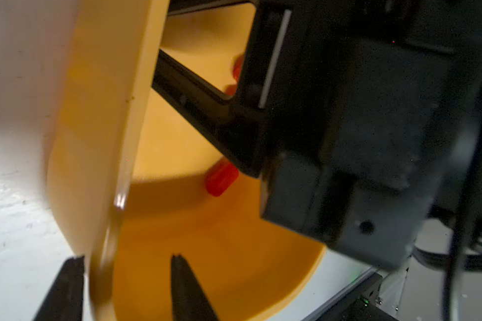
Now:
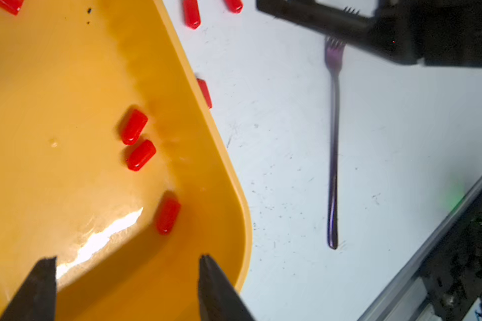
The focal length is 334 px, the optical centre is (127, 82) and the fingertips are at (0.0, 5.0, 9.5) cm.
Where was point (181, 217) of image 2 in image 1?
[232, 187]
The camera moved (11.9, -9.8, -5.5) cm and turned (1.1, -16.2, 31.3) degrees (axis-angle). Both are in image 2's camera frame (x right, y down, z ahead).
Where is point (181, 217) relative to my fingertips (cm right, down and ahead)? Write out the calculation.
Match in image 1: (232, 187)
Lens distortion: small
With the camera's turn undone = (232, 187) rotated by (-1.1, 16.2, -31.3) degrees = (397, 102)
Shift in x = 397 - 181 = 216 px
Pixels from centre = 397 - 127 = 270 px
Depth = (focal length × move right - pixels from centre × move ahead) / shift = (334 × 11.9 - 270 × (-5.5)) / 216 = (3974.6 - (-1485)) / 216 = 5459.6 / 216 = 25.3 cm
Right of the camera ≈ 4.1 cm
Down from the camera ≈ 9.6 cm
From the fingertips = (right, down, depth) - fingertips = (4.1, 9.6, 25.3) - (0.0, 5.0, 9.5) = (4.1, 4.6, 15.8) cm
Would closing now pinch that exact spot? no
